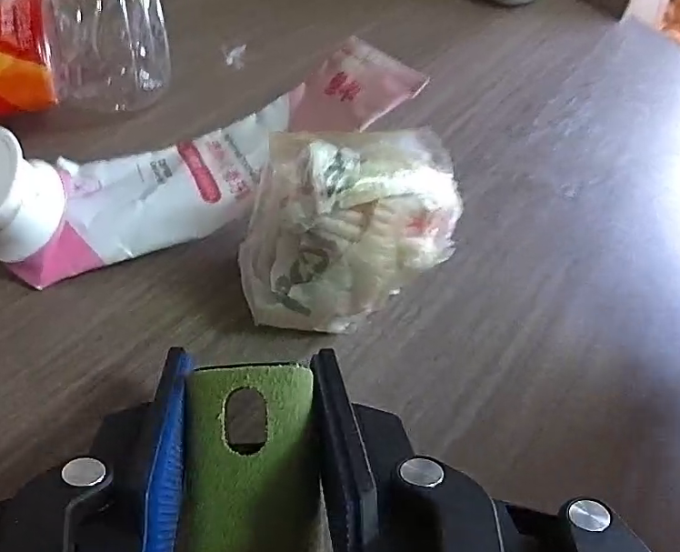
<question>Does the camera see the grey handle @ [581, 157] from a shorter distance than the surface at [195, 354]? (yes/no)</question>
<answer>Not in view.</answer>
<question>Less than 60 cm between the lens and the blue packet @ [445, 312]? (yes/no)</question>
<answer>Blue packet not found.</answer>
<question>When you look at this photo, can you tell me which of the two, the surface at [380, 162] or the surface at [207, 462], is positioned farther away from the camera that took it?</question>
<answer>The surface at [380, 162].</answer>
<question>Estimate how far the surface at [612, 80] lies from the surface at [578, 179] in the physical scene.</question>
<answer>11.3 cm.</answer>
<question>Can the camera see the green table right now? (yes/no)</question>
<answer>No.</answer>
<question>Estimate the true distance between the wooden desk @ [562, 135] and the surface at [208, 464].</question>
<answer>21.7 cm.</answer>
